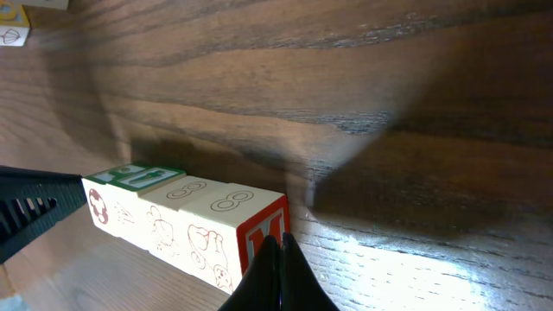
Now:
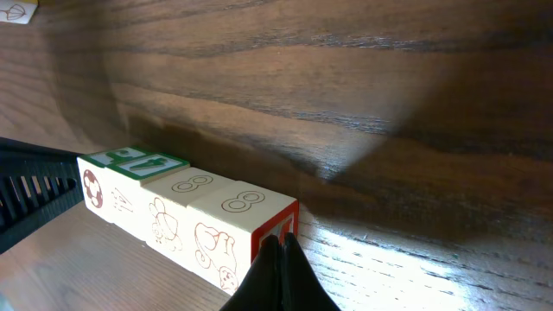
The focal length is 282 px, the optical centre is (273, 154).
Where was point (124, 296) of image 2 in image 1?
[132, 298]
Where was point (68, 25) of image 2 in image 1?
[59, 43]
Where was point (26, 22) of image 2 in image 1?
[21, 44]
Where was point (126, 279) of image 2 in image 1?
[132, 281]
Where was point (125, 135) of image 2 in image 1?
[119, 144]
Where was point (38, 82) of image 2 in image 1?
[37, 98]
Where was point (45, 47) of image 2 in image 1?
[40, 65]
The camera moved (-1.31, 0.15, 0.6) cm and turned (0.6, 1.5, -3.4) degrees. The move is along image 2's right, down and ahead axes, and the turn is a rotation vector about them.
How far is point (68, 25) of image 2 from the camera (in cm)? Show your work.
In image 1: (59, 43)
Lens distortion: small
Corrected for the turn = (59, 43) rotated by (-0.6, -1.5, 3.4) degrees = (55, 31)
Shift in x = 55 - 68 = -13 px
Pixels from centre = 55 - 273 = -218 px
Depth = (focal length · move right - pixels from centre · move ahead) / shift = (282 · (-1.31) - (-218) · 0.6) / (-13) = (-369.42 - (-130.8)) / (-13) = -238.62 / (-13) = 18.4 cm
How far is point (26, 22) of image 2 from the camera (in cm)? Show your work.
In image 1: (21, 44)
Lens distortion: small
Corrected for the turn = (21, 44) rotated by (-0.6, -1.5, 3.4) degrees = (16, 30)
Shift in x = 16 - 26 = -10 px
Pixels from centre = 16 - 273 = -257 px
Depth = (focal length · move right - pixels from centre · move ahead) / shift = (282 · (-1.31) - (-257) · 0.6) / (-10) = (-369.42 - (-154.2)) / (-10) = -215.22 / (-10) = 21.5 cm
